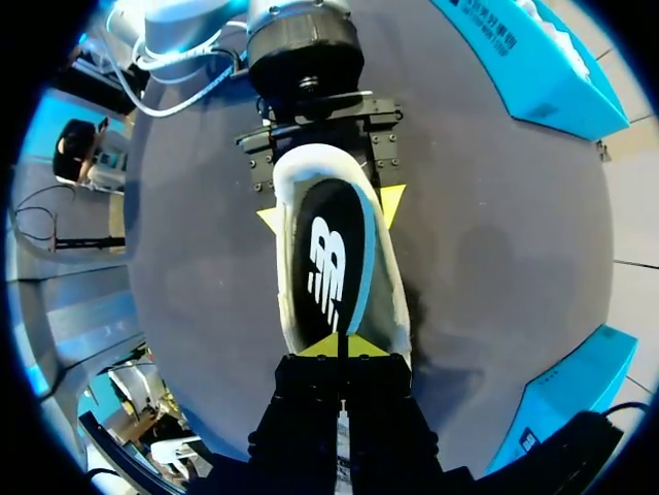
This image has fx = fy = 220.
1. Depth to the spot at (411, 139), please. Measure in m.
Looks like 0.201 m.
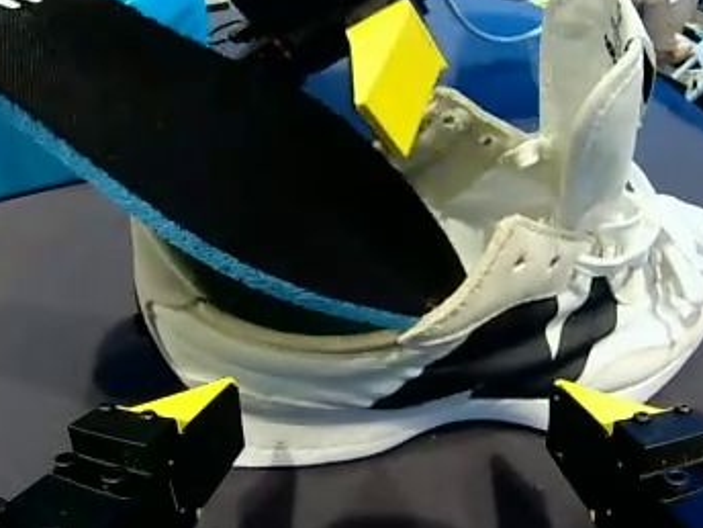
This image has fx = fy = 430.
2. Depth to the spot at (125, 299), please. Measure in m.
Looks like 0.246 m.
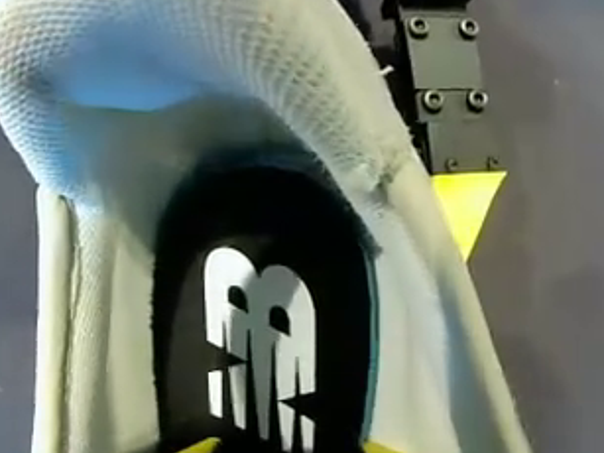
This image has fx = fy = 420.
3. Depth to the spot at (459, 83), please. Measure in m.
Looks like 0.096 m.
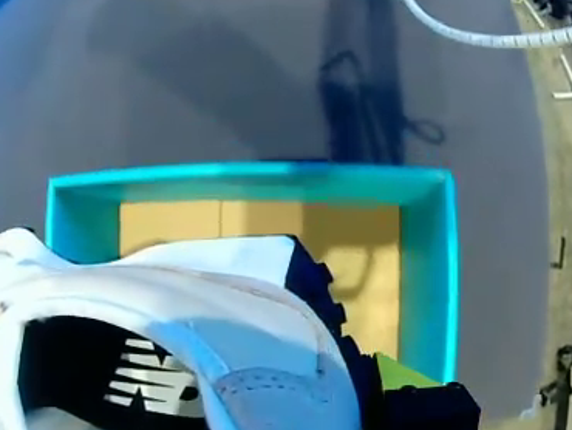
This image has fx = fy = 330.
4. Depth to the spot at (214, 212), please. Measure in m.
Looks like 0.386 m.
